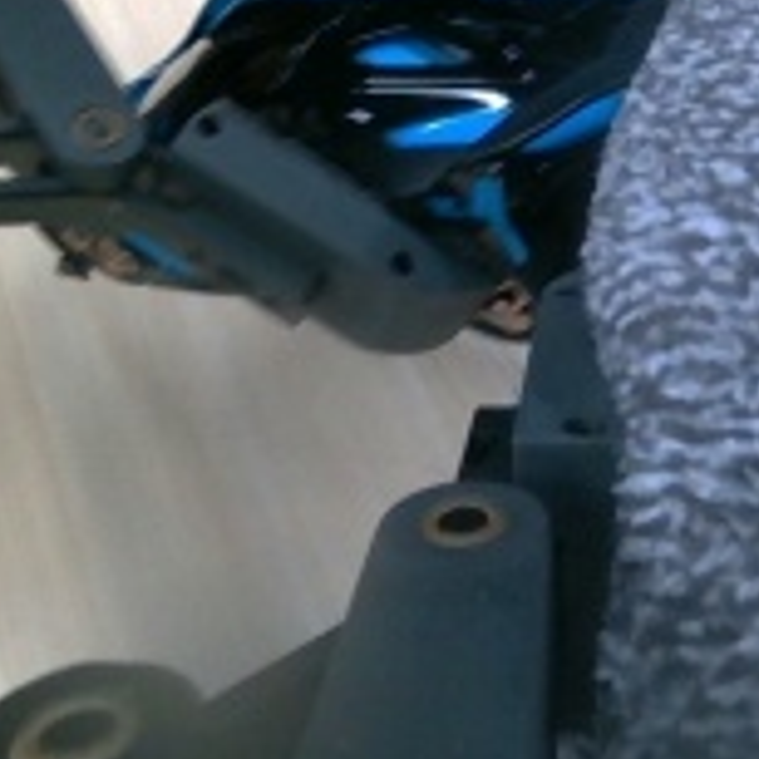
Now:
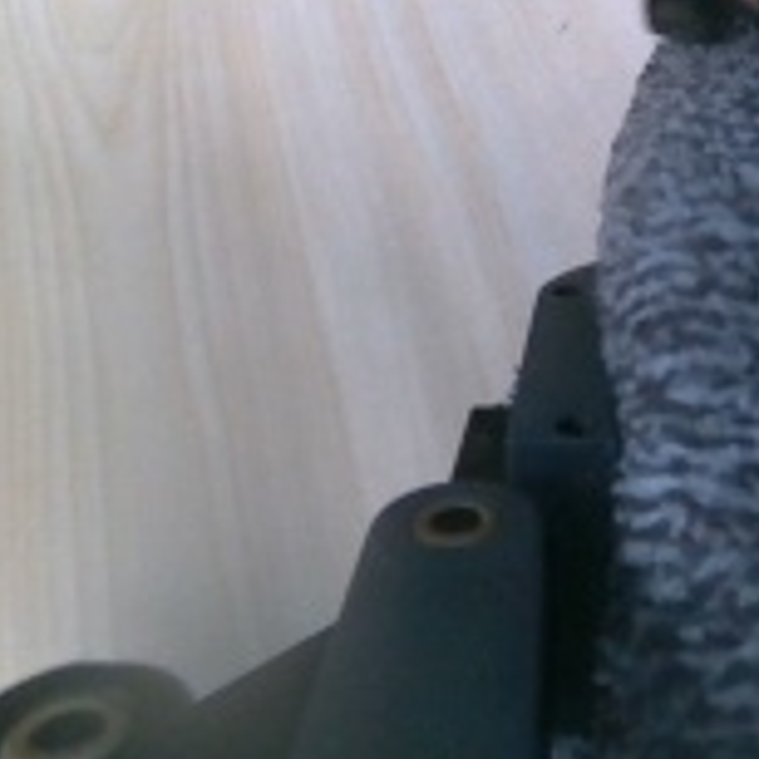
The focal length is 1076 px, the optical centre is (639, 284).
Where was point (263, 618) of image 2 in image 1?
[4, 645]
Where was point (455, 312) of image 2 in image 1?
[143, 388]
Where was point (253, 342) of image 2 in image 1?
out of view
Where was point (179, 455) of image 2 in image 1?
out of view
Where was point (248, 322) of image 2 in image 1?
out of view
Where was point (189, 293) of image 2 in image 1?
out of view
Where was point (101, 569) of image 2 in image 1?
out of view
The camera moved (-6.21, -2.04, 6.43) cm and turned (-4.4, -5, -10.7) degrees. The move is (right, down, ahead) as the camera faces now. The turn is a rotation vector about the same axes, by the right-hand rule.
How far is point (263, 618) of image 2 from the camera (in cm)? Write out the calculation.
In image 1: (4, 645)
Lens distortion: small
With the camera's turn undone = (4, 645) rotated by (4.4, 5, 10.7) degrees = (90, 434)
Shift in y = 434 − 618 = -184 px
Pixels from centre = 434 − 284 = 150 px
Depth = (focal length × move down − pixels from centre × move ahead) / shift = (1076 × (-2.04) − 150 × 6.43) / (-184) = (-2195.04 − 964.5) / (-184) = -3159.54 / (-184) = 17.2 cm
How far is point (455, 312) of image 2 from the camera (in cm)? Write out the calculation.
In image 1: (143, 388)
Lens distortion: small
With the camera's turn undone = (143, 388) rotated by (4.4, 5, 10.7) degrees = (250, 221)
Shift in x = 250 − 455 = -205 px
Pixels from centre = 250 − 639 = -389 px
Depth = (focal length × move right − pixels from centre × move ahead) / shift = (1076 × (-6.21) − (-389) × 6.43) / (-205) = (-6681.96 − (-2501.27)) / (-205) = -4180.69 / (-205) = 20.4 cm
